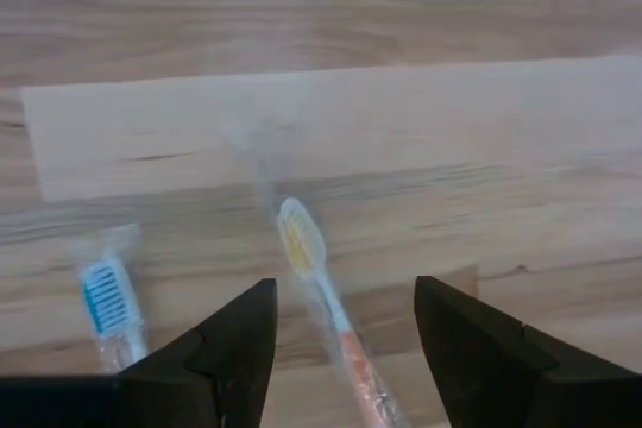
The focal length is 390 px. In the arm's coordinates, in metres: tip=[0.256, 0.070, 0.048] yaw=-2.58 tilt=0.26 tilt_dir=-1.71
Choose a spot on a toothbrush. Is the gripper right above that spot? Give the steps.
Toothbrush: pixel (105, 279)
Spot straight below the gripper: (314, 241)
Error right in the picture ≈ -0.086 m
Error up in the picture ≈ -0.013 m
Picture right, in the arm's axes = (cos(yaw), sin(yaw)) = (cos(-2.58), sin(-2.58)) = (-0.846, -0.533)
Picture up, in the arm's axes = (-sin(yaw), cos(yaw)) = (0.533, -0.846)
Move = error right × picture right + error up × picture up = -0.086 × (-0.846, -0.533) + (-0.013) × (0.533, -0.846) = (0.066, 0.057) m
Target = tip + move = (0.256, 0.070) + (0.066, 0.057) = (0.322, 0.127) m
Distance to move = √(0.066² + 0.057²) = 0.087 m
Lined up (within 0.02 m)? 0.087 ≥ 0.02, so no
